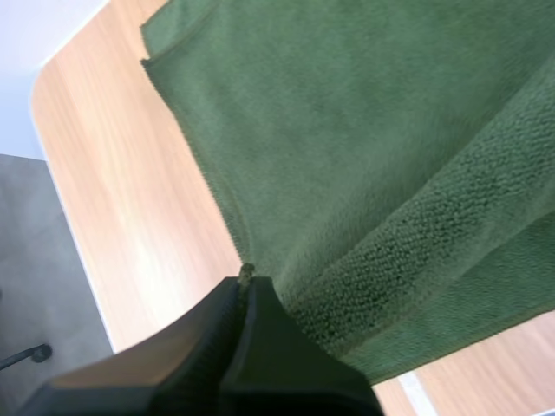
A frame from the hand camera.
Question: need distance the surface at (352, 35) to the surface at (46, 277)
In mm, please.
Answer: 1543 millimetres

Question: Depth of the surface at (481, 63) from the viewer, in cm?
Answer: 20.7 centimetres

